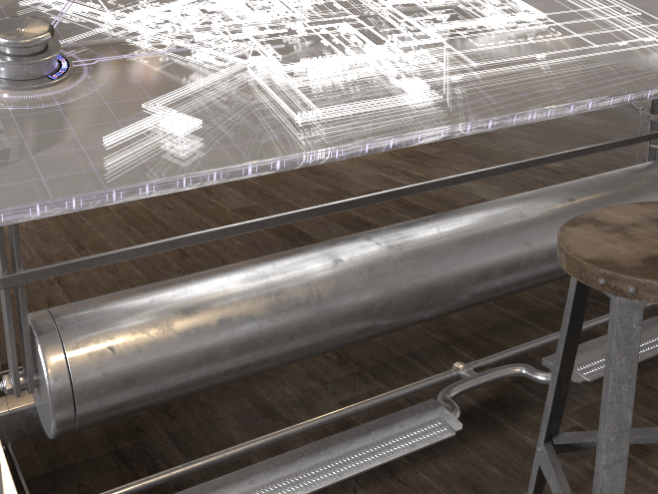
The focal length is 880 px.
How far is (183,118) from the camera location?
1.25 meters

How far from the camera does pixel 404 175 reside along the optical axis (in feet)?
11.1

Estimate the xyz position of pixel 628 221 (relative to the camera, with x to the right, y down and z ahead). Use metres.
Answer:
(0.40, -0.03, 1.17)

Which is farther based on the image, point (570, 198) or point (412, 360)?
point (412, 360)

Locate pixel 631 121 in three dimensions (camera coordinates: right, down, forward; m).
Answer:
(1.41, -0.58, 4.04)

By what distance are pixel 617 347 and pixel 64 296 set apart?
176 centimetres

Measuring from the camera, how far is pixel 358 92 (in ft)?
4.51

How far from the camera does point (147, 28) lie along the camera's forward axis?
4.92 feet

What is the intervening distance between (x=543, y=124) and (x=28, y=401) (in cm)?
303

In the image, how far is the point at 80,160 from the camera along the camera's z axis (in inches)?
44.8

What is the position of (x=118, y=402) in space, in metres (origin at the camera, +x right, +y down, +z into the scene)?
(-0.32, 0.24, 1.41)

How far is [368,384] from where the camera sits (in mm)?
1879

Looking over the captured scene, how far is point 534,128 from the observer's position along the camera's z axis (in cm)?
402

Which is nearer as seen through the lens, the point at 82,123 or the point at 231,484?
the point at 82,123

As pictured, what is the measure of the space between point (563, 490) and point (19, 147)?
861mm

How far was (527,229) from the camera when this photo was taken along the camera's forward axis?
175cm

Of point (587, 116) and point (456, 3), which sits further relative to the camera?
point (587, 116)

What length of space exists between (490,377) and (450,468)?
0.24 metres

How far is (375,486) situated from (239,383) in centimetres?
47

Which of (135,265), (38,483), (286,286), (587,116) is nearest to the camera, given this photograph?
(286,286)

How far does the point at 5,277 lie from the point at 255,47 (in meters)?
0.54

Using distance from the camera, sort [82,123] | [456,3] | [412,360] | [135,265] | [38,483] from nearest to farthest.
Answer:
[82,123]
[38,483]
[456,3]
[412,360]
[135,265]

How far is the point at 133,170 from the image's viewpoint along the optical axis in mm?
1131
